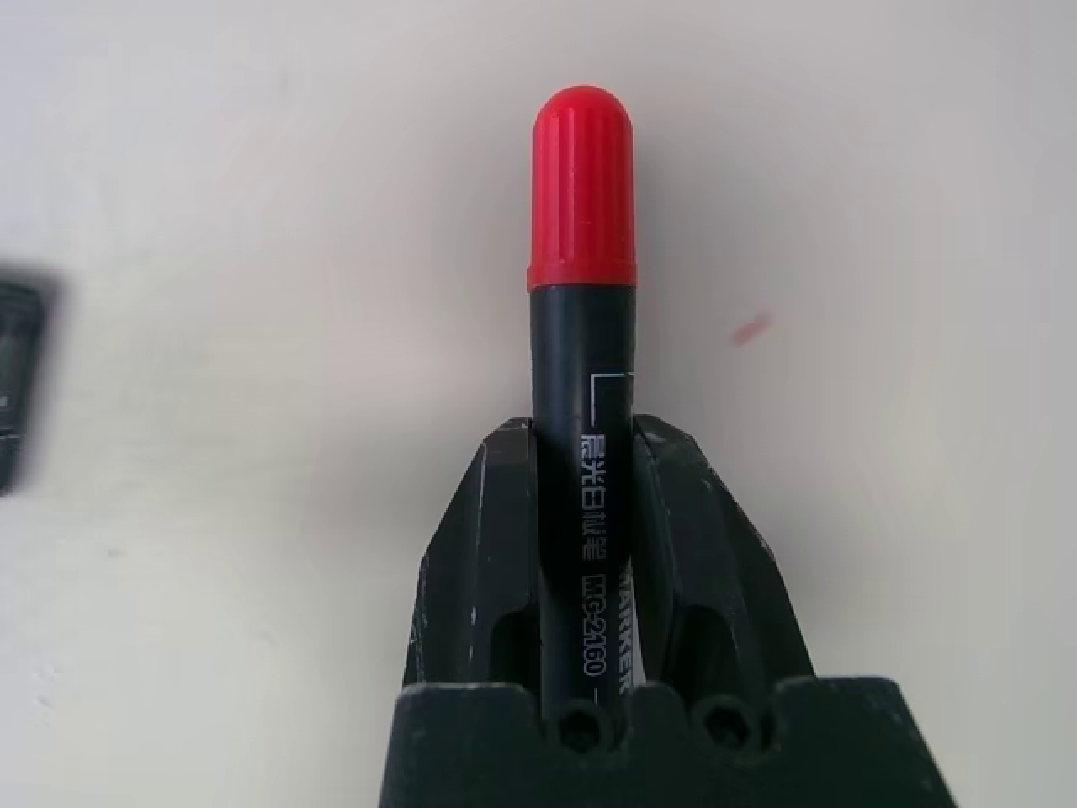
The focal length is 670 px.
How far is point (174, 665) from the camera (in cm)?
13.7
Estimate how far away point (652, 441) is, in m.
0.109
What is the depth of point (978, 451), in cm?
16.8
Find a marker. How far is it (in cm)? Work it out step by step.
Position in the image: (581, 273)
Endpoints: (534, 400), (631, 400)
Span in pixels = 631 − 534 = 97 px
Physical span ≈ 1.7 cm
Depth = focal length × physical span ÷ span in pixels = 670 × 1.7 ÷ 97 = 11.7 cm
